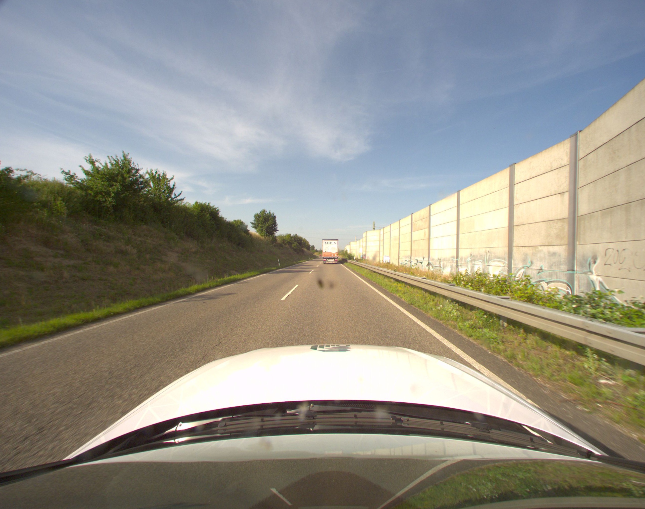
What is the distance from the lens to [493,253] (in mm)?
13242

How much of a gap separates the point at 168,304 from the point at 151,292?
13.9 ft

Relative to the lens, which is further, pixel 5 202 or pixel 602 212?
pixel 5 202

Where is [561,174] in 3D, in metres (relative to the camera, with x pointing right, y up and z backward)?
(9.14, 3.02, -9.41)

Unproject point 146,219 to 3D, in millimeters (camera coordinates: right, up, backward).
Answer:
(-13924, 2545, -18588)

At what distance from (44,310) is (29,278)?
75.2 inches

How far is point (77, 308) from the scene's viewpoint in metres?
7.70

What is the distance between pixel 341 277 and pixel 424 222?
1137 centimetres

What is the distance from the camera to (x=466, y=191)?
52.7 ft

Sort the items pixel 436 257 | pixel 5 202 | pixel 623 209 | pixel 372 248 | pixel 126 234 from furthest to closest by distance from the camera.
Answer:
pixel 372 248 > pixel 436 257 > pixel 126 234 > pixel 5 202 > pixel 623 209

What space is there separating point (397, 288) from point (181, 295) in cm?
857

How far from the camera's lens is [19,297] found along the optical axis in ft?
23.2

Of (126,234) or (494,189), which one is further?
(126,234)

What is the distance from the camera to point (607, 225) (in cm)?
716

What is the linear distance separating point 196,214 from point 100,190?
9317 millimetres

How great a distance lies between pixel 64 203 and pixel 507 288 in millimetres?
20302

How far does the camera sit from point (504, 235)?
12438 millimetres

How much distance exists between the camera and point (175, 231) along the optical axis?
21.1 meters

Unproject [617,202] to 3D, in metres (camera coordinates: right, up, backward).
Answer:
(8.15, 1.39, -6.76)

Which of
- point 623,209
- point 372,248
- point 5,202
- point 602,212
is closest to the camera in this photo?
point 623,209

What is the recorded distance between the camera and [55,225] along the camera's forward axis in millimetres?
11017

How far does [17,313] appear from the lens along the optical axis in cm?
655

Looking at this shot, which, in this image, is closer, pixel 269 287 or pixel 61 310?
pixel 61 310
